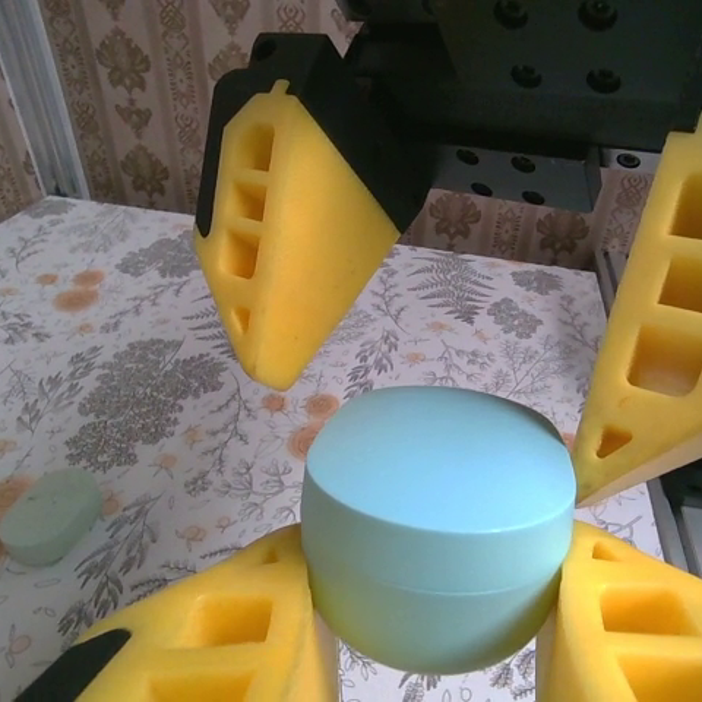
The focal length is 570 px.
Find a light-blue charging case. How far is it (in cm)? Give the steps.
Location: (439, 493)
Edge pixels: (302, 521), (570, 539)
Span in the image = sqrt((570 - 302)^2 + (539 - 521)^2) = 269 px
Physical span ≈ 3.5 cm
Depth = focal length * physical span / span in the image = 570 * 3.5 / 269 = 7.4 cm
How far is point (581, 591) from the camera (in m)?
0.067
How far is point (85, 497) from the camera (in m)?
0.351
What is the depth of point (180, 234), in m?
0.679
